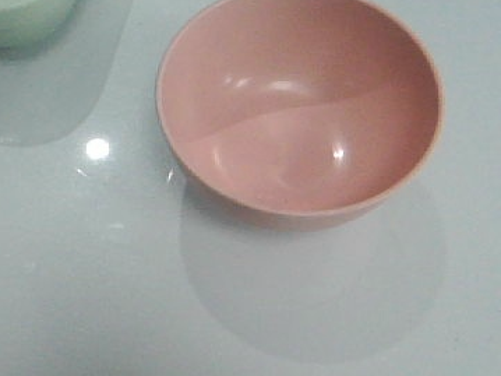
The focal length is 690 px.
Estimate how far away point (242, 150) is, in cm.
37.2
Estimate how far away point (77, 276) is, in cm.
35.6
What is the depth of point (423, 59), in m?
0.328
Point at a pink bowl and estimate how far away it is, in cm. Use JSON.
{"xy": [300, 98], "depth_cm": 37.8}
